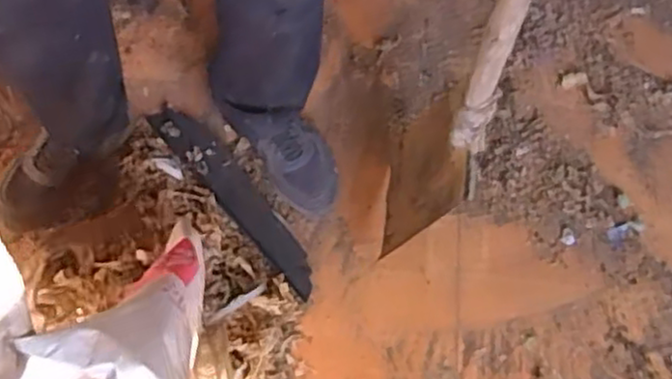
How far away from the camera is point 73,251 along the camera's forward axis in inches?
41.12

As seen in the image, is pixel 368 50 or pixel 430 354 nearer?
pixel 430 354

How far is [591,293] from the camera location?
1.10m

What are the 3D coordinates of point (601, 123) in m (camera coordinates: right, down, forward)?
(0.436, -0.109, 1.184)

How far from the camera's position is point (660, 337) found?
3.544 feet

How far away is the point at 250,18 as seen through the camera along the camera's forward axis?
32.54 inches

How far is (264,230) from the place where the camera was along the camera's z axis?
1.10 meters

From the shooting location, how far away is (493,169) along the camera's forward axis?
1153 mm

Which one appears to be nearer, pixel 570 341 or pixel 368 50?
pixel 570 341

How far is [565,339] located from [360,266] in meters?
0.32

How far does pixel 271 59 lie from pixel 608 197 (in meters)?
0.60

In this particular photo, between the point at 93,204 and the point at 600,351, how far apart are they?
80.6 centimetres

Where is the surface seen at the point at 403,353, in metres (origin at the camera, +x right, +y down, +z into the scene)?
(0.099, 0.241, 1.057)

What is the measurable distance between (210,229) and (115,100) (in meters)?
0.23

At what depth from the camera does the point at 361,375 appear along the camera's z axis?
1047 millimetres

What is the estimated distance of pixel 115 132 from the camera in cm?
111.8

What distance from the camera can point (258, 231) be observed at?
109.6 cm

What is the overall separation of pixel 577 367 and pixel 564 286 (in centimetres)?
12.1

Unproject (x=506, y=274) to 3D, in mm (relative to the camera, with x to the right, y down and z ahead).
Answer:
(262, 130, 1107)

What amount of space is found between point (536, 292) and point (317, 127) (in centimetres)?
43.5
